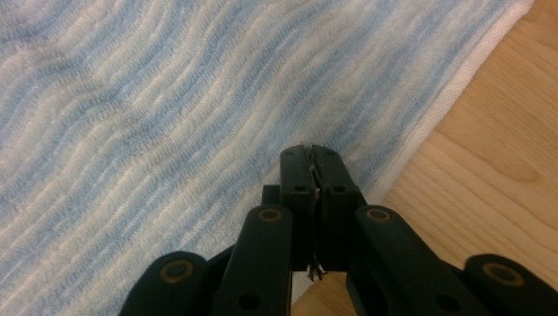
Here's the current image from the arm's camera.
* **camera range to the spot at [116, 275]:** 10.7 cm
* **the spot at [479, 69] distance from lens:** 12.2 cm
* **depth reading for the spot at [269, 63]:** 11.6 cm
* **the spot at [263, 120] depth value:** 11.5 cm
